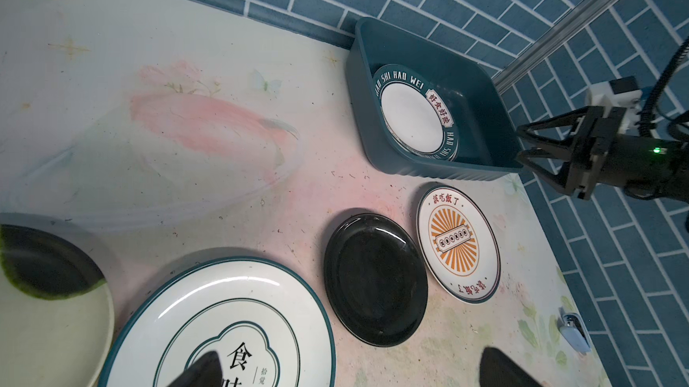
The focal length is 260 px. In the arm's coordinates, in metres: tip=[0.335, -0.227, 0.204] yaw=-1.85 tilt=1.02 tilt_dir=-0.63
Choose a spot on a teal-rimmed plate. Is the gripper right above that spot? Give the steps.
Teal-rimmed plate: at (248, 309)
Spot straight below the gripper: (244, 356)
Offset right in the picture ~ -0.003 m
Offset up in the picture ~ 0.038 m
Picture right, in the arm's axes = (cos(yaw), sin(yaw)) = (cos(-1.85), sin(-1.85)) = (-0.276, -0.961)
Picture up, in the arm's axes = (-sin(yaw), cos(yaw)) = (0.961, -0.276)
Move = offset right * picture right + offset up * picture up = -0.003 * (-0.276, -0.961) + 0.038 * (0.961, -0.276) = (0.037, -0.008) m
Goal = tip + move = (0.335, -0.227) + (0.037, -0.008) = (0.372, -0.235) m
Length of the move = sqrt(0.037**2 + (-0.008)**2) = 0.038 m
Lined up (within 0.02 m)? 0.038 >= 0.02, so no
